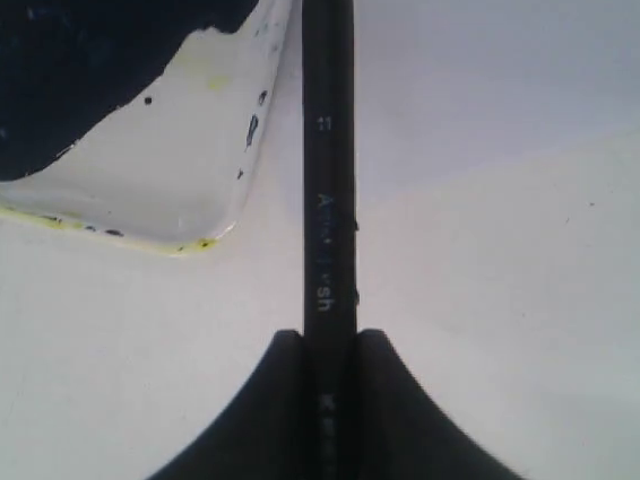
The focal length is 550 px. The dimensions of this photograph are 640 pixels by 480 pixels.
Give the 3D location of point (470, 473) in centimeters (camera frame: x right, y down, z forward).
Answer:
(1.8, 2.8, 6.9)

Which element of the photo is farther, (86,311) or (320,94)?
(86,311)

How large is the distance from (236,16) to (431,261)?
0.14m

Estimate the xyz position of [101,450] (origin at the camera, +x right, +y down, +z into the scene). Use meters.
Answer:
(-0.107, 0.103, 0.280)

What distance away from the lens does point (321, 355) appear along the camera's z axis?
10.3 centimetres

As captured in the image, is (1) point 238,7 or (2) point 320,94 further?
(1) point 238,7

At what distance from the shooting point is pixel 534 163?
0.823 feet

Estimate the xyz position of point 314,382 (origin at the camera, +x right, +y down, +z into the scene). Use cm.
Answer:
(-0.1, 2.6, 10.3)

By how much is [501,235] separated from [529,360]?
0.06 meters

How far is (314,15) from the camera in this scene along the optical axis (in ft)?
0.33

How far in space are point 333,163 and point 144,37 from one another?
7.01 inches

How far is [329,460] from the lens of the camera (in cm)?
10.0

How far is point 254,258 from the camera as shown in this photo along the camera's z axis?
261 millimetres

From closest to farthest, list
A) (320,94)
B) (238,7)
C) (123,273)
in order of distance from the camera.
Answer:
(320,94) < (238,7) < (123,273)

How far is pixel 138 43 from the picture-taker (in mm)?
243

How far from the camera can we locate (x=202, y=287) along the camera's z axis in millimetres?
264

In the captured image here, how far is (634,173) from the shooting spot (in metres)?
0.25

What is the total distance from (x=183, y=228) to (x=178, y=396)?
3.33 inches

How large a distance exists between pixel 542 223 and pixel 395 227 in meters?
0.07

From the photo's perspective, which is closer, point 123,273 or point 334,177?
point 334,177

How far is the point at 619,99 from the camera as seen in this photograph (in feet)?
0.80

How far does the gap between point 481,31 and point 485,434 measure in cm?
18.9

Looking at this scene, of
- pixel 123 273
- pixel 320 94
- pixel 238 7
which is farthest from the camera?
pixel 123 273
